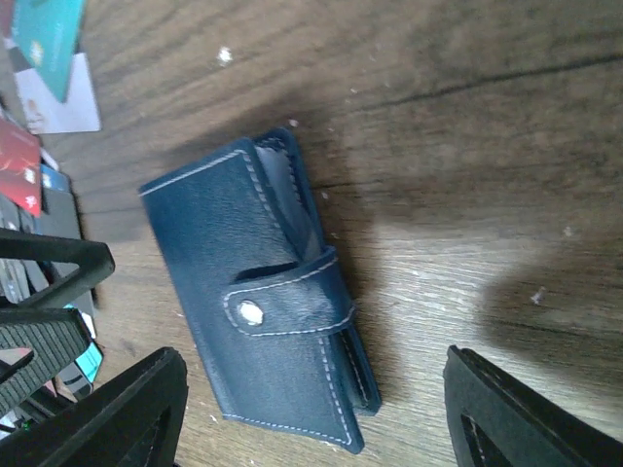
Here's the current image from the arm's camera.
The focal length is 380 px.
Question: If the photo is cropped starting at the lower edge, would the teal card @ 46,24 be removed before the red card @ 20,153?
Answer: no

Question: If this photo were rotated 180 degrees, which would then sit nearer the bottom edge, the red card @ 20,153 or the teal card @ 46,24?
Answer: the teal card

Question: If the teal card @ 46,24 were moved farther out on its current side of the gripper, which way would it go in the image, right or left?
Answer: left

